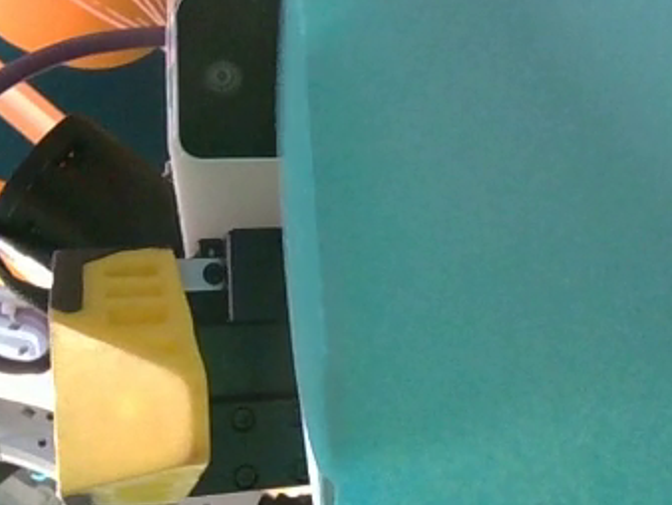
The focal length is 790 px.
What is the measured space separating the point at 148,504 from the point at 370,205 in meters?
0.090

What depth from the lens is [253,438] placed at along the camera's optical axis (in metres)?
0.203

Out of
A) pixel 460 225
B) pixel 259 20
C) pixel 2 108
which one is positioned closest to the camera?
pixel 460 225

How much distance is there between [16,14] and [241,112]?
0.612 m

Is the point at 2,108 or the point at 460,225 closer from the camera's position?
the point at 460,225

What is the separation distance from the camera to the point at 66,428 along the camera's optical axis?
136 mm

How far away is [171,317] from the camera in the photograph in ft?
0.482

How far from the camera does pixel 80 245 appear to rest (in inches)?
10.44

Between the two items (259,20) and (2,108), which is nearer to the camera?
(259,20)

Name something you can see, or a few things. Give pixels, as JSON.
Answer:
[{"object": "paper", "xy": [527, 253]}]

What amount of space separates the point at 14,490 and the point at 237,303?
53.03 inches

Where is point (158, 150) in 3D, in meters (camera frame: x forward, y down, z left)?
(0.752, -0.097, 0.170)

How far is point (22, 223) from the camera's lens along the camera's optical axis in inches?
10.33

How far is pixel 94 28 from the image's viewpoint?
72.3cm

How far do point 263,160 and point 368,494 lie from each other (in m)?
0.105

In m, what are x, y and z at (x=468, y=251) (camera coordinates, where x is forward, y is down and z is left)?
(0.115, 0.000, -0.019)

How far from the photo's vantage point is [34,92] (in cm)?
74.3

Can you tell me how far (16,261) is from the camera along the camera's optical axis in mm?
276
